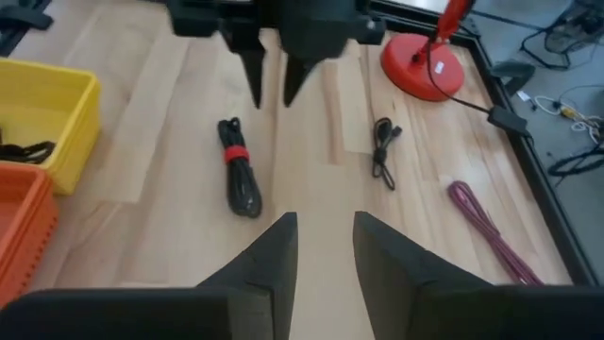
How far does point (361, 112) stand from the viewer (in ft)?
1.508

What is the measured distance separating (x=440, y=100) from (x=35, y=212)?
54.2 cm

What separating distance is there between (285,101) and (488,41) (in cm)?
283.7

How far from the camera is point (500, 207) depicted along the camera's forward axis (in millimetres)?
424

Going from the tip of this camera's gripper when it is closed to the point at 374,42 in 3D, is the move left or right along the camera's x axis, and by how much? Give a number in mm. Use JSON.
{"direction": "right", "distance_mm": 58}

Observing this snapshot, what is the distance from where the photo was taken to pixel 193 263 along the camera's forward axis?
298mm

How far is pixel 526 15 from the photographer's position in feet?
9.508

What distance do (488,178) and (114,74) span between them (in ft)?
1.768

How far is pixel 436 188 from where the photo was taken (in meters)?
0.416

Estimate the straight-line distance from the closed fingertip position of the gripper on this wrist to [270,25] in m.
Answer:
0.193

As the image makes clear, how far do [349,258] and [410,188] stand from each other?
0.136m

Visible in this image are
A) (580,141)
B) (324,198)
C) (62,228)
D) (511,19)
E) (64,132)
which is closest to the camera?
(64,132)

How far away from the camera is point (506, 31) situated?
263.0cm

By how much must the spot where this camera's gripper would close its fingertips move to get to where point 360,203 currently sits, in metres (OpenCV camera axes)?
(0.065, 0.020, 0.267)

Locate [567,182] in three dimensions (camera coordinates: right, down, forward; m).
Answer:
(1.568, 0.060, 1.769)

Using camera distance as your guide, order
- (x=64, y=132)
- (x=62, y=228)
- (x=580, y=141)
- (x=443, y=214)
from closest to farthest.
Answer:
(x=64, y=132)
(x=62, y=228)
(x=443, y=214)
(x=580, y=141)

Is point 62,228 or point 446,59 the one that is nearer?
point 62,228

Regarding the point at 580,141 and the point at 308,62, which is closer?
the point at 308,62

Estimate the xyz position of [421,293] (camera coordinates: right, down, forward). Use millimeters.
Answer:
(24, 24, 60)

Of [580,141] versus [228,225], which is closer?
[228,225]

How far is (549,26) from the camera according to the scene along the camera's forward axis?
247.3 centimetres

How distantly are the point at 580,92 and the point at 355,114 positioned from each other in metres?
2.886

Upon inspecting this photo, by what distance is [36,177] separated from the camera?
24.0cm

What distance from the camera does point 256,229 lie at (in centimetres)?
33.0

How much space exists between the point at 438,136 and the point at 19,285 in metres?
0.514

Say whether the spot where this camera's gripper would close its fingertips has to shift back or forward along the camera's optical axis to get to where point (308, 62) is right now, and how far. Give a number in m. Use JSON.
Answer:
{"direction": "forward", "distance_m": 0.173}

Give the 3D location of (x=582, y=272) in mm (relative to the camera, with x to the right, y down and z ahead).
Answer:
(353, 124, 378)
